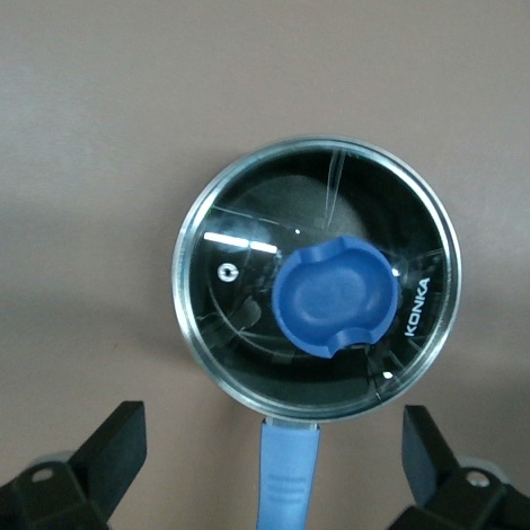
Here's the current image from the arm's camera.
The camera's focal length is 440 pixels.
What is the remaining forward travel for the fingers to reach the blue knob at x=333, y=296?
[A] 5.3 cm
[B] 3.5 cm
[A] 5.3 cm
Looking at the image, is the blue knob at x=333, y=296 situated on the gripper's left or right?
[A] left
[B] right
[B] right
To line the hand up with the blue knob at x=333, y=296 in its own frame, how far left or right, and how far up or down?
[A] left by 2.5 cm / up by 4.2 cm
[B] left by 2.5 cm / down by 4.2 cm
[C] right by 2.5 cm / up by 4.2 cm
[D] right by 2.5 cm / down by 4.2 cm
[C] right by 2.5 cm / up by 4.2 cm
